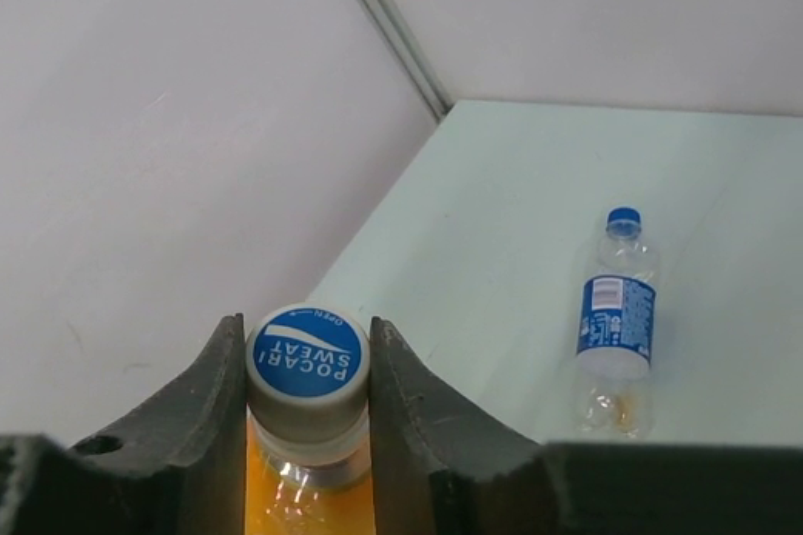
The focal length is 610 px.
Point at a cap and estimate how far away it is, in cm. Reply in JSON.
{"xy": [305, 349], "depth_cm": 12.6}
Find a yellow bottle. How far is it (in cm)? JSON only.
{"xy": [309, 534], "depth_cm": 15.4}
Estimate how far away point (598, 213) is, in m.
0.663
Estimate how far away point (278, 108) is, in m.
0.832
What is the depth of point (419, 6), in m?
0.825
